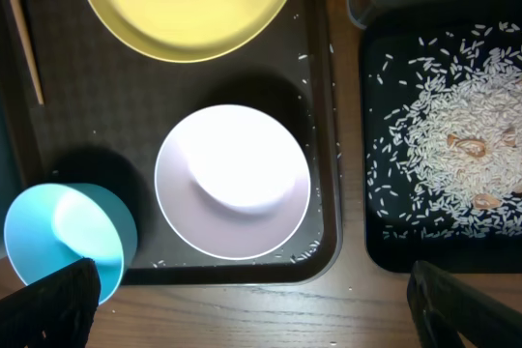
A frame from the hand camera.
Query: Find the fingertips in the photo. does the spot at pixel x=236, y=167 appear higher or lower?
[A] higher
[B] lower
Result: A
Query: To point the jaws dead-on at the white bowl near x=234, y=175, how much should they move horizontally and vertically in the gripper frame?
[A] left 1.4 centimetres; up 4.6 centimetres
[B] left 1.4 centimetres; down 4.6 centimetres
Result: B
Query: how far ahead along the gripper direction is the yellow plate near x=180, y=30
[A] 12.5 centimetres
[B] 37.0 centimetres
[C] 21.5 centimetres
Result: C
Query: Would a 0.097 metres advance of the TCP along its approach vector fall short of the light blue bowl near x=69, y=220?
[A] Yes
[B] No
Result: A
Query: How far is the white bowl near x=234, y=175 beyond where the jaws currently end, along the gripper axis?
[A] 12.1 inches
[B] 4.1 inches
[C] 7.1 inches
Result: C
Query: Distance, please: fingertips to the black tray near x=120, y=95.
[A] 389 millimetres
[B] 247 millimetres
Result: B
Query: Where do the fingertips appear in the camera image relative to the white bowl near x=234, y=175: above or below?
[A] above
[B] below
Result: B
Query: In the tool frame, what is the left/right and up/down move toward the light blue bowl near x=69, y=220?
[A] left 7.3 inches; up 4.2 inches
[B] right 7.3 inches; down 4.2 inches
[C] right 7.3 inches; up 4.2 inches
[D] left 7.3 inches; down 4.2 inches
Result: D
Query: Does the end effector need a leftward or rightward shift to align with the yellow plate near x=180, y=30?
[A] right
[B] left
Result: B
